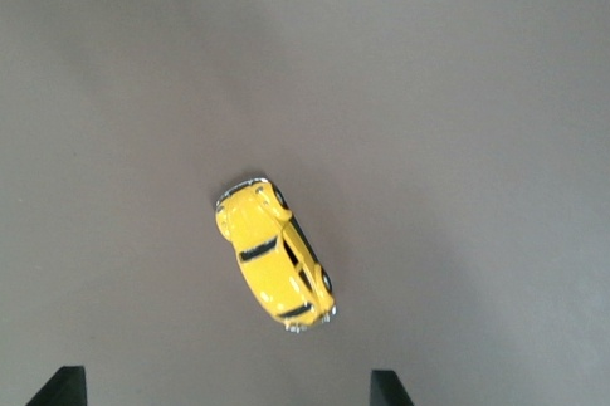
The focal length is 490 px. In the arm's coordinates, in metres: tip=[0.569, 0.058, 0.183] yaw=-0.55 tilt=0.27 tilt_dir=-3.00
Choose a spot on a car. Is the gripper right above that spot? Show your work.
Car: pixel (274, 257)
Where the gripper would land: (301, 215)
Gap right in the picture ≈ -0.013 m
Gap up in the picture ≈ -0.017 m
Picture right, in the arm's axes = (cos(yaw), sin(yaw)) = (cos(-0.55), sin(-0.55)) = (0.853, -0.523)
Picture up, in the arm's axes = (-sin(yaw), cos(yaw)) = (0.523, 0.853)
Move = gap right × picture right + gap up × picture up = -0.013 × (0.853, -0.523) + (-0.017) × (0.523, 0.853) = (-0.020, -0.008) m
New position = tip + move = (0.569, 0.058) + (-0.020, -0.008) = (0.549, 0.050) m
Length of the move = √((-0.020)² + (-0.008)²) = 0.022 m
Lined up (within 0.02 m)? 0.022 ≥ 0.02, so no
